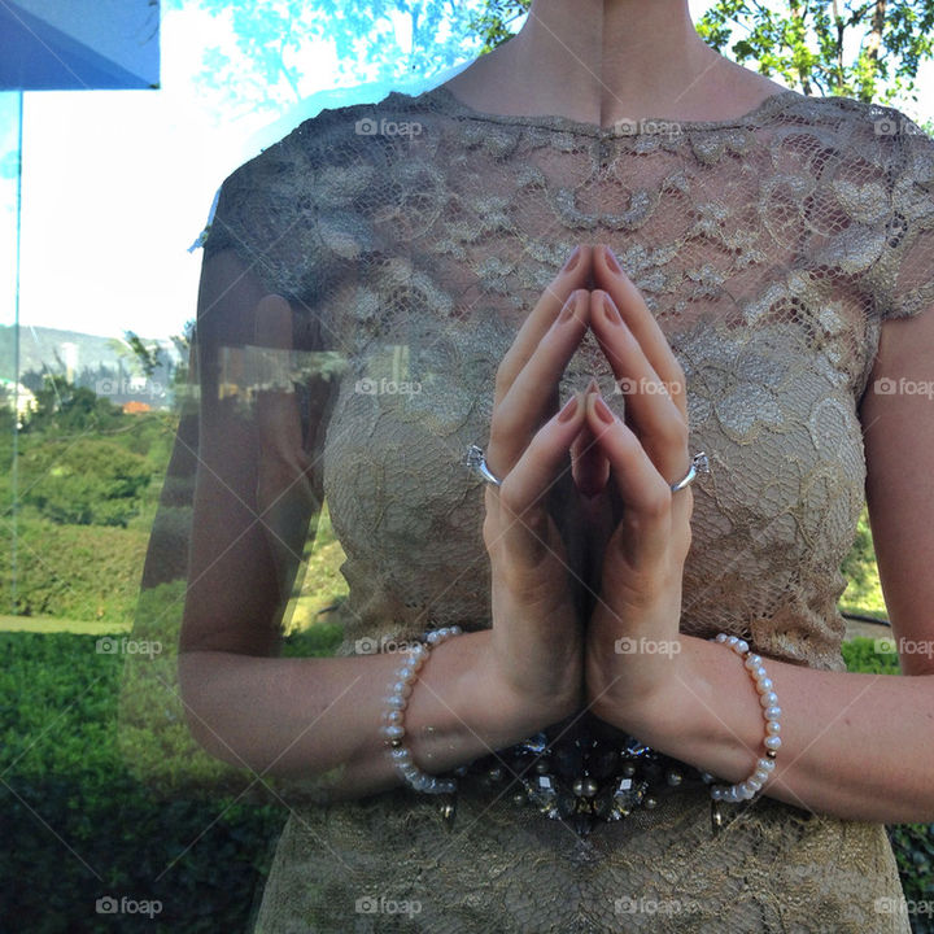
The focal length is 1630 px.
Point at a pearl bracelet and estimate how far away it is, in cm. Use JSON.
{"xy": [400, 714], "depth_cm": 64.2}
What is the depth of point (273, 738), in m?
0.627
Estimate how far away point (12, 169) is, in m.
0.577
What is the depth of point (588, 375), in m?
0.738
